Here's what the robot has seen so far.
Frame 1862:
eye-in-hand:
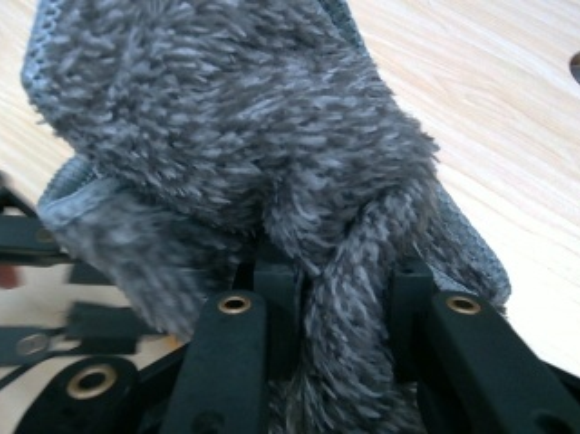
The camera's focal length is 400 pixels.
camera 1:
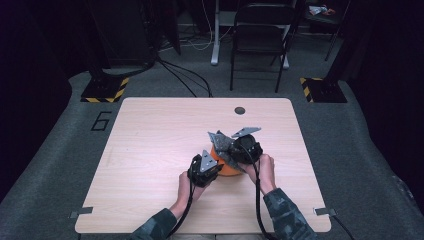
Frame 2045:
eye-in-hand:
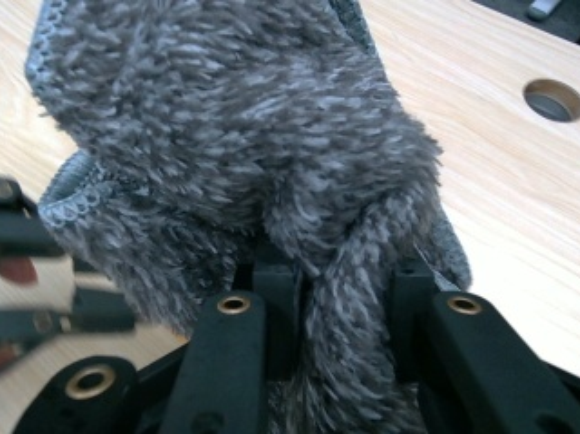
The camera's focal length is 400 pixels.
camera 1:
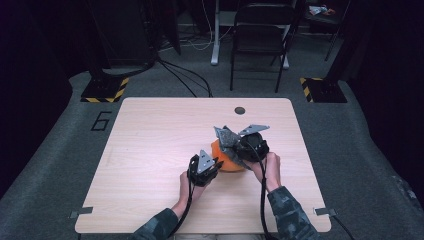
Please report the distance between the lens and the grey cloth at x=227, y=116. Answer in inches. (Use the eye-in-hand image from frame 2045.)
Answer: 2.9 inches.
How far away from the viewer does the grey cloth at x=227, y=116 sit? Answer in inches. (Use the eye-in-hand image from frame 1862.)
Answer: 2.9 inches.
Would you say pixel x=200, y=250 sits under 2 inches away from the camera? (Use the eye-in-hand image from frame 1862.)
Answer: No.
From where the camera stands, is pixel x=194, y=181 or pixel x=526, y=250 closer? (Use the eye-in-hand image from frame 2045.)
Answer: Pixel x=194, y=181.
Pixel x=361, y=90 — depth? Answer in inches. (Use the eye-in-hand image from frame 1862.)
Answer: 3.1 inches.
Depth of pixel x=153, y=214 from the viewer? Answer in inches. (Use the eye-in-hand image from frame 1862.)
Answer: 3.4 inches.
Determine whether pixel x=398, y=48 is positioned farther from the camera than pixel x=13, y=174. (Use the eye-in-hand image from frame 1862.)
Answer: Yes.
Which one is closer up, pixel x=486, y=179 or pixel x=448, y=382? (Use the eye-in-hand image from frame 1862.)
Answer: Pixel x=448, y=382.
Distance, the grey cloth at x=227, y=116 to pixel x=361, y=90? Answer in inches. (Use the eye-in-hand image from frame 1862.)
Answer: 1.1 inches.
